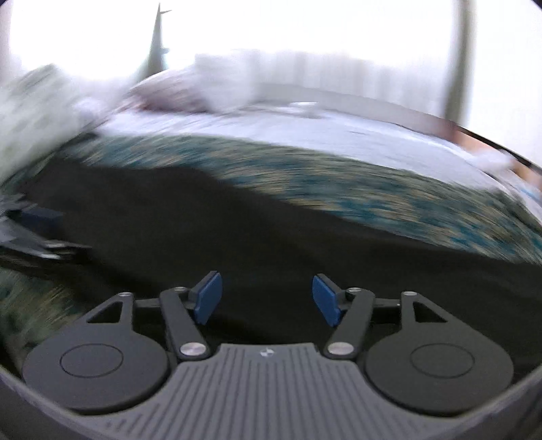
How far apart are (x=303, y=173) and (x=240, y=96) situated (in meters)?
0.850

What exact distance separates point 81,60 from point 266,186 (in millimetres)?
1607

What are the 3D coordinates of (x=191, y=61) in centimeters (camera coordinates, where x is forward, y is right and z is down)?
(96.4, -35.1, -70.3)

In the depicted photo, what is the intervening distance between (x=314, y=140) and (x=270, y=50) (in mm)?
1146

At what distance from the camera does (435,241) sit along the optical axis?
319mm

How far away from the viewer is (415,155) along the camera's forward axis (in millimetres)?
780

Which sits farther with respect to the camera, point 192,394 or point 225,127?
point 225,127

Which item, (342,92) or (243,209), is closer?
(243,209)

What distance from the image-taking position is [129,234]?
0.821ft

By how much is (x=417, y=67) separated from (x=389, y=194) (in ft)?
4.869

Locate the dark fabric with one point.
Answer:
(271, 237)

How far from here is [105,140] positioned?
2.080ft

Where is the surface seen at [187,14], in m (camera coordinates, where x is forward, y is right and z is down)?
(1.396, -0.618, -1.528)

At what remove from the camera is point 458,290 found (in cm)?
19.9

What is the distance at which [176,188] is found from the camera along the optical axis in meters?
0.326

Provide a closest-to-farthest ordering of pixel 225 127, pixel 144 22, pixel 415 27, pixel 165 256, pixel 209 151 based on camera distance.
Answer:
1. pixel 165 256
2. pixel 209 151
3. pixel 225 127
4. pixel 415 27
5. pixel 144 22

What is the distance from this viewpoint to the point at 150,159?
50.0 centimetres

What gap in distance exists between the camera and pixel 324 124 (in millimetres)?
1066
